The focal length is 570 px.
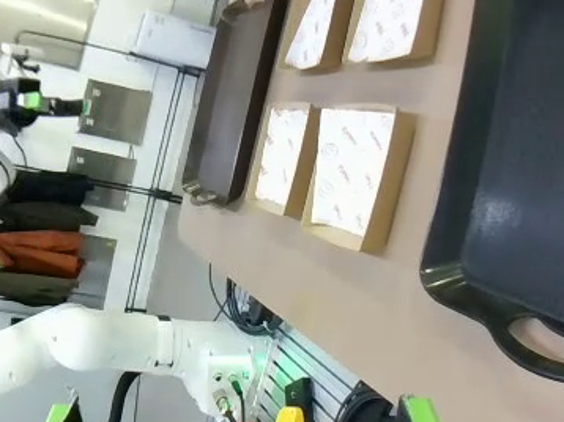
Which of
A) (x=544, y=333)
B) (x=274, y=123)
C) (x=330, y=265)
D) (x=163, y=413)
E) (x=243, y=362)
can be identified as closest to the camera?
(x=544, y=333)

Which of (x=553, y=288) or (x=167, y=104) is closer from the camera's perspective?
(x=553, y=288)

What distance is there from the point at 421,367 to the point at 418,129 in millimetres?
227

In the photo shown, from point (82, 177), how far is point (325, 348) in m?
3.607

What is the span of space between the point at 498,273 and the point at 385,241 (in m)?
0.159

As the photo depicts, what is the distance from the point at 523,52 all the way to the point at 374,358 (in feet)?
1.022

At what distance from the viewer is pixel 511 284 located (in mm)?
402

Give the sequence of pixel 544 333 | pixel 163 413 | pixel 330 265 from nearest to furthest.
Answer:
pixel 544 333, pixel 330 265, pixel 163 413

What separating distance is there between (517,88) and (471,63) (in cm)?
4.6

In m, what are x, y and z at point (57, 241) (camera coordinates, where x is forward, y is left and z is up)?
(3.731, 1.545, -0.199)

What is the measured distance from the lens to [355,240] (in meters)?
0.580

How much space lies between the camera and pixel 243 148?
89.7 centimetres

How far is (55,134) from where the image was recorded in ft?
12.581

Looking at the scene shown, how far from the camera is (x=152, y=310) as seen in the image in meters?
4.248

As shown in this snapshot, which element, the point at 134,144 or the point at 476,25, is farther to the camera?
the point at 134,144

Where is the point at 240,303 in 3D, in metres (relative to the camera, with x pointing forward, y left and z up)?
(1.098, 0.080, -0.179)

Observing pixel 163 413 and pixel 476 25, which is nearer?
pixel 476 25

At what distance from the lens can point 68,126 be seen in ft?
12.693

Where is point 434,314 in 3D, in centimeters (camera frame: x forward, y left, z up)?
(47.7, -13.2, -8.7)

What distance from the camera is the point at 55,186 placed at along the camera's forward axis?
12.338 ft

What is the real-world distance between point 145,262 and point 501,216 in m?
4.056

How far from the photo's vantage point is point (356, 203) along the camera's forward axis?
58.7 centimetres

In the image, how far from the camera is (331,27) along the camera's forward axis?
2.301 feet
